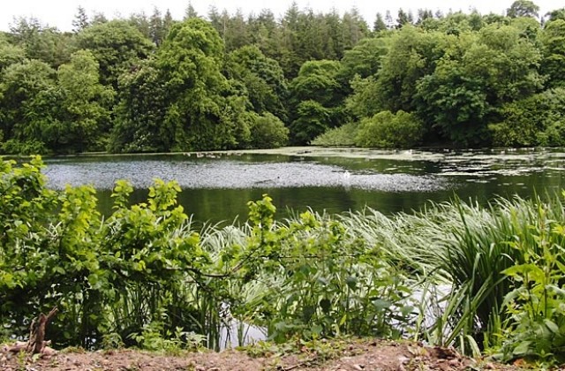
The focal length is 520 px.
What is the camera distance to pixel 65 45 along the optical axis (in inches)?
1929

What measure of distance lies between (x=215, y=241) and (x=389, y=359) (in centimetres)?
336

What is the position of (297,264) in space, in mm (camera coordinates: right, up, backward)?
(84, -454, -2990)

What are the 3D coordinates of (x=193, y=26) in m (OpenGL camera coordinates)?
(-7.07, 12.70, -41.44)

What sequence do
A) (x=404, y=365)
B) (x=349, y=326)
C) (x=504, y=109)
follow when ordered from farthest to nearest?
(x=504, y=109) > (x=349, y=326) > (x=404, y=365)

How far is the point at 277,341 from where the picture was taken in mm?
2887

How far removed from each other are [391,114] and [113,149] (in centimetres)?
2058

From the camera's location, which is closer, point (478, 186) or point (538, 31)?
point (478, 186)

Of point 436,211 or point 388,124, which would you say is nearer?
point 436,211

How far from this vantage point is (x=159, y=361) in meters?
2.29

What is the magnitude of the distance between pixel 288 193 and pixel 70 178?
9742mm

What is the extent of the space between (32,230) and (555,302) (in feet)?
9.35

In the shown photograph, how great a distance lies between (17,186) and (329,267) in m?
1.85

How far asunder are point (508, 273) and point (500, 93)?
3369 centimetres

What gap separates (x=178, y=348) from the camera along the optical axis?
2.67 meters

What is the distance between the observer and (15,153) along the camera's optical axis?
1529 inches

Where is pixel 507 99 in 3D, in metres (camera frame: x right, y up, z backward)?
(14.46, 5.54, -33.47)

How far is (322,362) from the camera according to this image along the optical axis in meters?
2.25

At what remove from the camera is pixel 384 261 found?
12.4 ft

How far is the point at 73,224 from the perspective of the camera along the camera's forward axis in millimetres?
2998

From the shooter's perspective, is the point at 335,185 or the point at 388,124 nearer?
the point at 335,185

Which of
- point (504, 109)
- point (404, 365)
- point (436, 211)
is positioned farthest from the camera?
point (504, 109)

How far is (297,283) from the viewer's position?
301 cm
